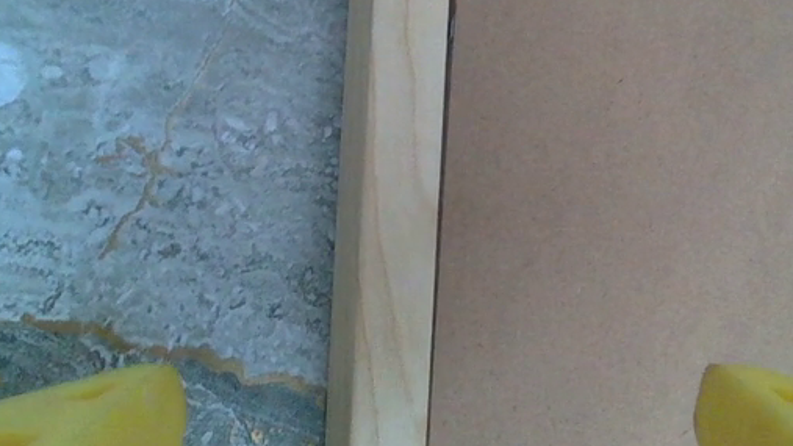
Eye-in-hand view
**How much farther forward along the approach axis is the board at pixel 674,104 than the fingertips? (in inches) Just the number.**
3.5

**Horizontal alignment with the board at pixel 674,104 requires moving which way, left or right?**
right

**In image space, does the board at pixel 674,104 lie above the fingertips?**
yes

